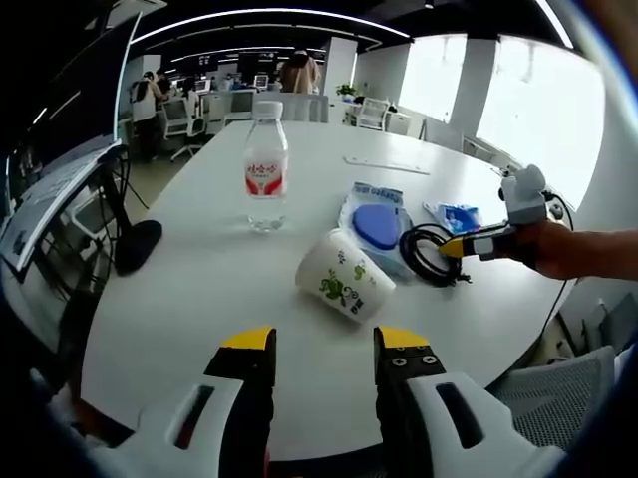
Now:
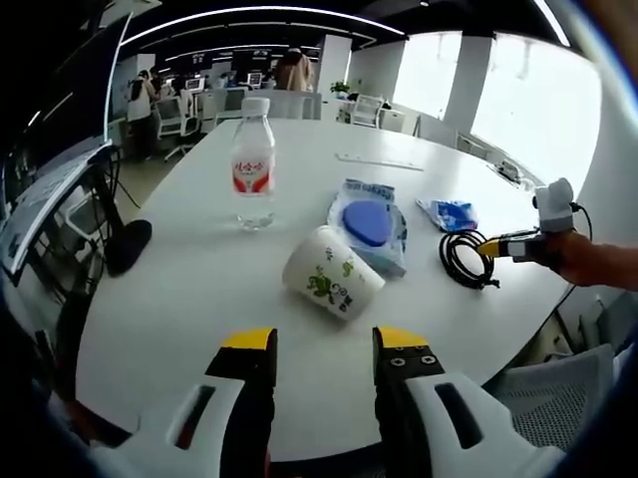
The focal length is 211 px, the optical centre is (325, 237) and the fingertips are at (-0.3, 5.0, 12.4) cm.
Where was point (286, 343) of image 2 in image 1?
[293, 344]
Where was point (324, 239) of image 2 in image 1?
[336, 242]
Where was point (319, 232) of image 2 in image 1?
[331, 235]
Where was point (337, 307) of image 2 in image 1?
[349, 309]
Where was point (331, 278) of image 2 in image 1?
[343, 281]
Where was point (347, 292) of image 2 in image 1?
[358, 295]
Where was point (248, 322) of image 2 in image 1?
[255, 323]
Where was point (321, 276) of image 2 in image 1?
[333, 279]
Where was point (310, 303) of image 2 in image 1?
[323, 305]
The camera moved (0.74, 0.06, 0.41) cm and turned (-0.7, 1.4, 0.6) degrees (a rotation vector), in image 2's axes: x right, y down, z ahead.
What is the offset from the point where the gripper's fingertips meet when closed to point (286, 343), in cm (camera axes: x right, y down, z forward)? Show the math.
In image 1: (293, 344)
Lens distortion: small
Corrected for the turn = (293, 344) rotated by (0.7, -1.4, -0.6) degrees = (289, 342)
Shift in x = 289 − 286 = 3 px, too small to triangulate
Depth by eye ≈ 17.4 cm
Right of the camera ≈ -3.6 cm
Down from the camera ≈ 9.7 cm
Offset = (right, down, depth) − fingertips = (-3.6, 9.7, 17.4) − (-0.3, 5.0, 12.4) = (-3.3, 4.7, 5.0) cm
Between the fingers? no
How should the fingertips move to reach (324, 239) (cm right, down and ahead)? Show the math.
In image 1: (336, 242)
Lens distortion: small
Corrected for the turn = (336, 242) rotated by (0.7, -1.4, -0.6) degrees = (331, 239)
Shift in x = 331 − 324 = 7 px, too small to triangulate
Depth by eye ≈ 19.0 cm
Right of the camera = (x − centre x) × depth / focal length = (324 − 325) × 19.0 / 211 = -0.1 cm
Down from the camera = (y − centre y) × depth / focal length = (239 − 237) × 19.0 / 211 = 0.2 cm
Offset = (right, down, depth) − fingertips = (-0.1, 0.2, 19.0) − (-0.3, 5.0, 12.4) = (0.2, -4.8, 6.6) cm
Between the fingers? no
